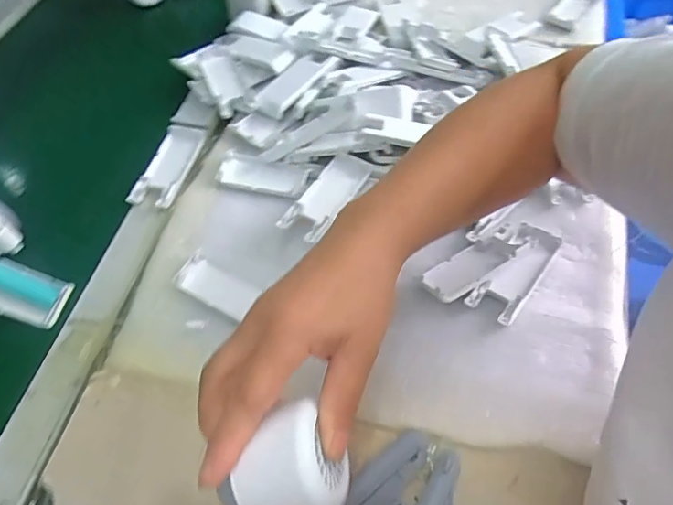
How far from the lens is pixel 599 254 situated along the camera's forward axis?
459mm

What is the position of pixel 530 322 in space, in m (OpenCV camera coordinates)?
(0.156, 0.056, 0.415)

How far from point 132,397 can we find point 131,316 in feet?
0.229

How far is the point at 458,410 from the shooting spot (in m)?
0.381

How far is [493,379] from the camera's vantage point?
1.297ft

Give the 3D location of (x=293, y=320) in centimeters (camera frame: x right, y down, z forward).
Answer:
(-2.1, 3.4, 25.4)

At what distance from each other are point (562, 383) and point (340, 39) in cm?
43.3

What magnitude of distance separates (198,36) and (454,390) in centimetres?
61.6

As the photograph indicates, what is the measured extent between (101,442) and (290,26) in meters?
0.495

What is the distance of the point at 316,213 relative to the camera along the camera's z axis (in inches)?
17.82

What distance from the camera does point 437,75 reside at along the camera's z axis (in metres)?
0.561

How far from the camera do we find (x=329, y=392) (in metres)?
0.257

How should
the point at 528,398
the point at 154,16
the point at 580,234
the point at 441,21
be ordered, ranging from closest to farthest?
1. the point at 528,398
2. the point at 580,234
3. the point at 441,21
4. the point at 154,16

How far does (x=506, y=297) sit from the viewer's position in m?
0.427

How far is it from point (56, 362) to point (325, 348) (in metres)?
0.262

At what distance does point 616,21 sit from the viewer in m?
0.724

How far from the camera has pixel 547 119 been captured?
32.5cm

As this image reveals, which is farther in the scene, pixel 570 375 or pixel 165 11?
pixel 165 11

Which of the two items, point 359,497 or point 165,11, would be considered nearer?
point 359,497

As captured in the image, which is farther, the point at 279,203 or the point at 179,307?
the point at 279,203

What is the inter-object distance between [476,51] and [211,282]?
402 millimetres

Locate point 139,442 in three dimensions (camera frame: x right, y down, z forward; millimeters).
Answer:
(-138, 133, 355)

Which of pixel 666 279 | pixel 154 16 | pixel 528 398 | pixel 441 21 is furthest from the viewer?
pixel 154 16
